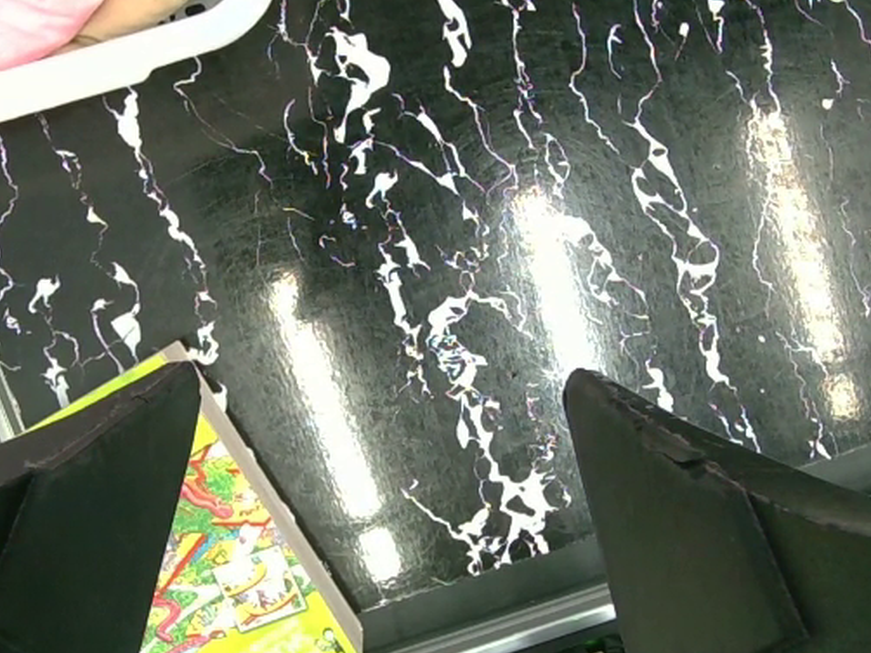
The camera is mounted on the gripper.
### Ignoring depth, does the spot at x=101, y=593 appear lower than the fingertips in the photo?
Yes.

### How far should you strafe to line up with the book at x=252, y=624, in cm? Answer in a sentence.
Seen from the wrist camera, the book at x=252, y=624 is offset from the fingertips by 7.2 centimeters left.

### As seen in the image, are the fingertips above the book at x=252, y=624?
Yes.

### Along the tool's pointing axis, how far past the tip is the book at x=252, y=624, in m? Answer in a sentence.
The gripper's remaining advance to be level with the book at x=252, y=624 is 0.018 meters.

